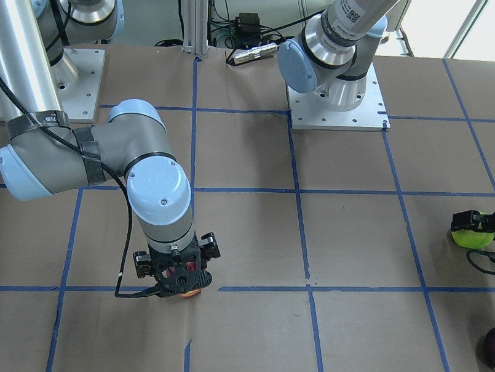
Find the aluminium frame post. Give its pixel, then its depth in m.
(195, 12), 1.090 m
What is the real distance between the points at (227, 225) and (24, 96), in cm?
49.8
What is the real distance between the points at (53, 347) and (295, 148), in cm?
68.6
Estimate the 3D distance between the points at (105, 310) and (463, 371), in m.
0.685
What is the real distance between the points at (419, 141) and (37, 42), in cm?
90.0
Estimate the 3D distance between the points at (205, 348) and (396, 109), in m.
0.798
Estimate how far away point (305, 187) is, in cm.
98.5
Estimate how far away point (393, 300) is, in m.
0.861
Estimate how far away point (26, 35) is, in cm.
54.0
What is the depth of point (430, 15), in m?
2.404
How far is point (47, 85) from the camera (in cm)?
55.3
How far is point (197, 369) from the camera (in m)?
0.775
